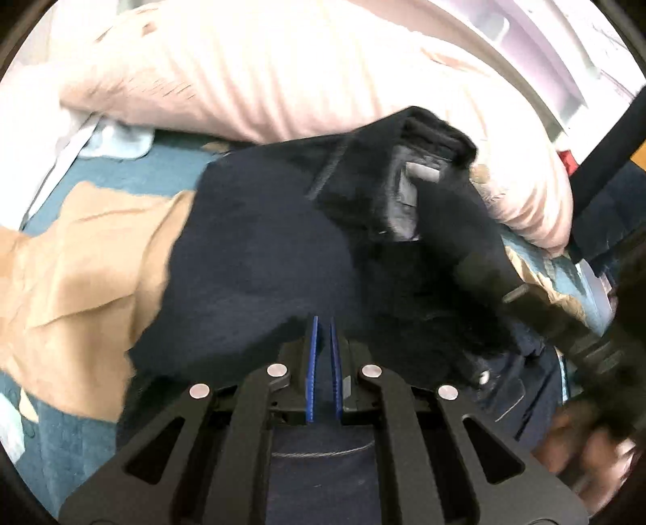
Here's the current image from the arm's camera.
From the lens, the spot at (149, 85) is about 0.151 metres away.
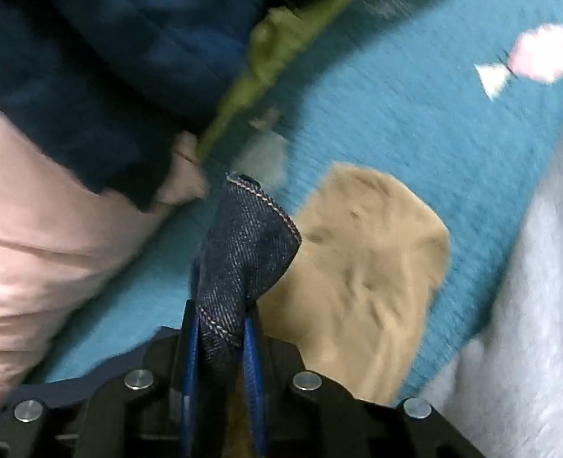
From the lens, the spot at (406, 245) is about 0.185 metres away.
